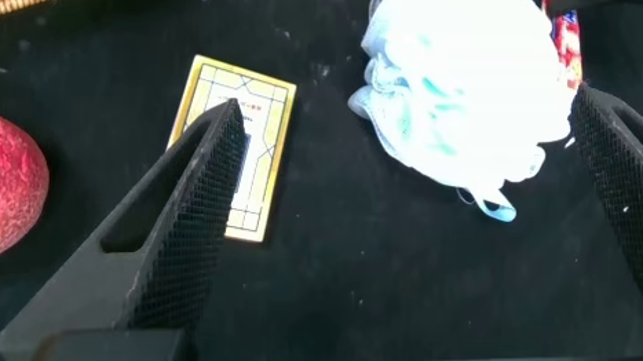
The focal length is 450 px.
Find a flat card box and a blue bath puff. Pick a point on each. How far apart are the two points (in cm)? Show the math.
Flat card box: at (266, 159), depth ≈ 26.4 cm
Blue bath puff: at (470, 69), depth ≈ 24.9 cm
Gap across the image ≈ 12.8 cm
Depth gap = 26.4 − 24.9 = 1.5 cm
Total distance = √(gap across the image² + depth gap²) = √(12.8² + 1.5²) = 12.9 cm
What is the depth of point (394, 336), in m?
0.282
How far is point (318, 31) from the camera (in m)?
0.318
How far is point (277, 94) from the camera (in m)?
0.276
